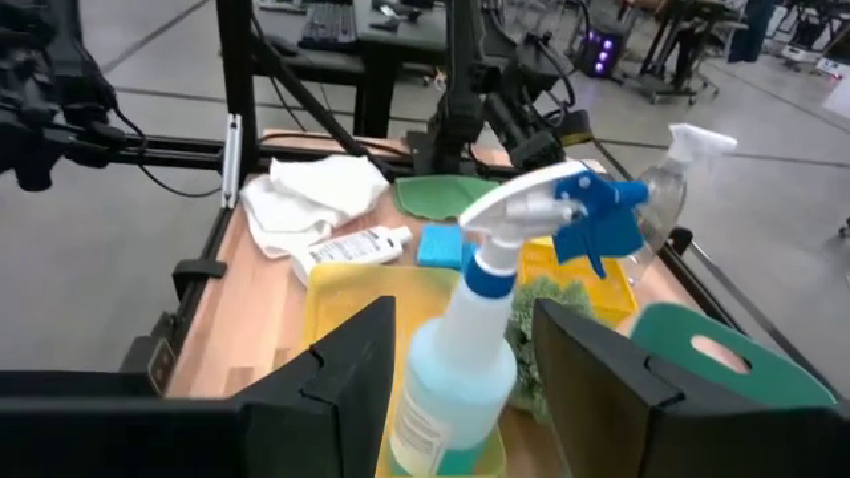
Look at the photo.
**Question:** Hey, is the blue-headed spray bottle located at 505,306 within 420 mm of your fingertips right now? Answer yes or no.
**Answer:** Yes

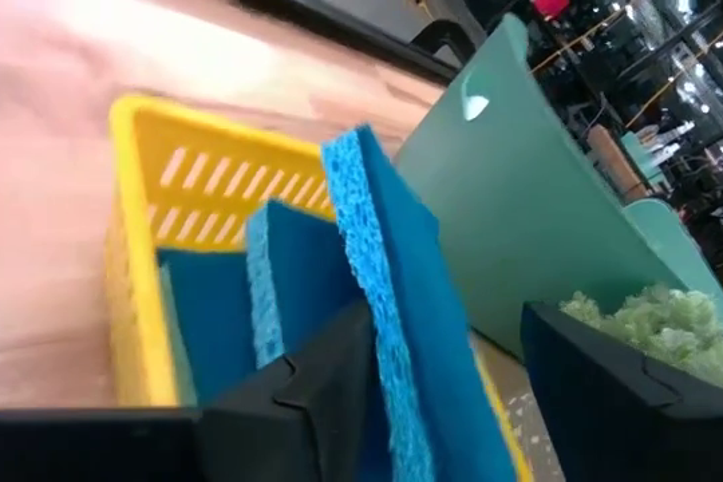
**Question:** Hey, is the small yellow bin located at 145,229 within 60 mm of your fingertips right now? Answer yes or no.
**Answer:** No

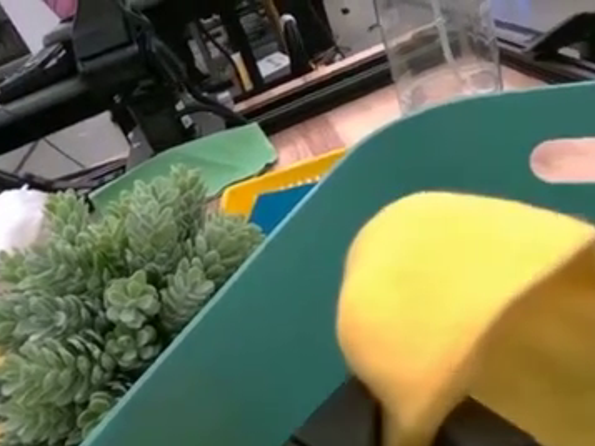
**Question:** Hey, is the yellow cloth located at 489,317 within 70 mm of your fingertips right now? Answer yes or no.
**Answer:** Yes

